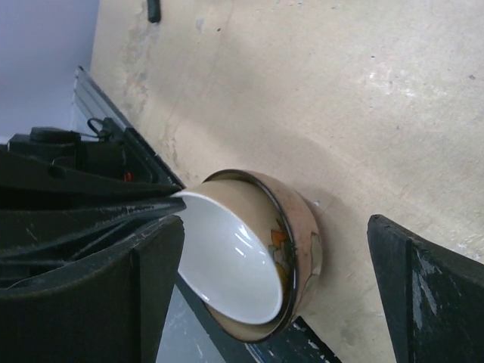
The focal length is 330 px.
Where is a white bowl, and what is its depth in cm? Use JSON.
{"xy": [227, 265], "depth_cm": 24.2}
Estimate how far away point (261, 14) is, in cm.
30.4
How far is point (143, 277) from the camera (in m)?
0.10
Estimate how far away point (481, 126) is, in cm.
18.7
